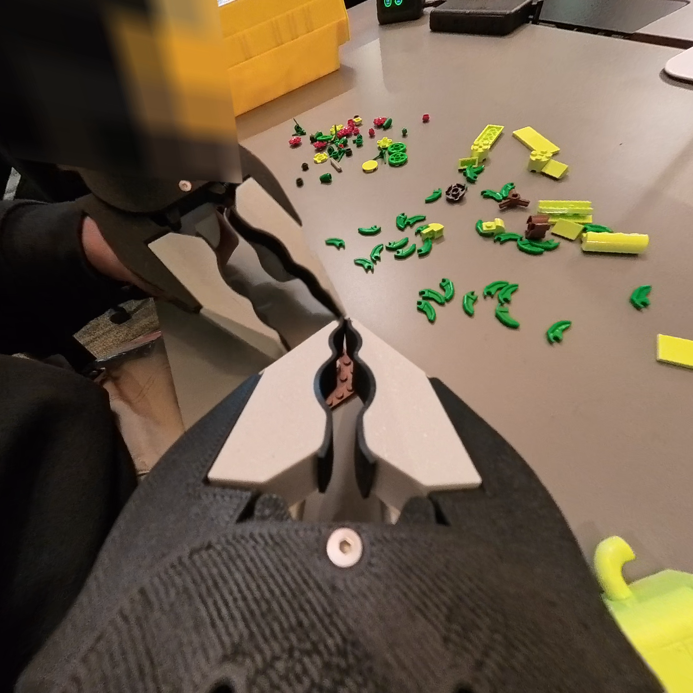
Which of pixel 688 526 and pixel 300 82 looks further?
pixel 300 82

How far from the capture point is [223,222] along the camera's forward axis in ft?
0.664

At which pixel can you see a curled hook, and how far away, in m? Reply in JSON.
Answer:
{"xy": [615, 569], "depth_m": 0.109}

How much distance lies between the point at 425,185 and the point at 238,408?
0.268 m

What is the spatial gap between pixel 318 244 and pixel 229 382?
13.7cm

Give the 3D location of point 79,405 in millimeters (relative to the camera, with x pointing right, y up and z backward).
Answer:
(-178, -39, -193)

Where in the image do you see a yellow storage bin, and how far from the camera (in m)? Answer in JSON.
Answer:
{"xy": [285, 56], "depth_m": 0.398}

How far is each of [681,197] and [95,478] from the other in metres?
0.430

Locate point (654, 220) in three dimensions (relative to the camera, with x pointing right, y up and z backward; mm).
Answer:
(213, 87, -201)

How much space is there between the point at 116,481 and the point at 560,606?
23.2 centimetres

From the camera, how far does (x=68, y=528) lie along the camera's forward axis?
0.150 meters

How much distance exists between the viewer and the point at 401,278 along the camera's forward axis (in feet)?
0.715

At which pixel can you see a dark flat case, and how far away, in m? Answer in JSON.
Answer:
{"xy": [484, 17], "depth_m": 0.396}

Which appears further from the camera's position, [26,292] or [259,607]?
[26,292]

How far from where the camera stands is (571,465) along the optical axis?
140 millimetres

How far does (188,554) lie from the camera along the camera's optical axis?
0.160ft

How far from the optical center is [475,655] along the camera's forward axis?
3.9 cm

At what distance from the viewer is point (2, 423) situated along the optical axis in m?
0.154

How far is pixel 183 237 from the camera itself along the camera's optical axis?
157 mm

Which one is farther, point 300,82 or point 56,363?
point 300,82
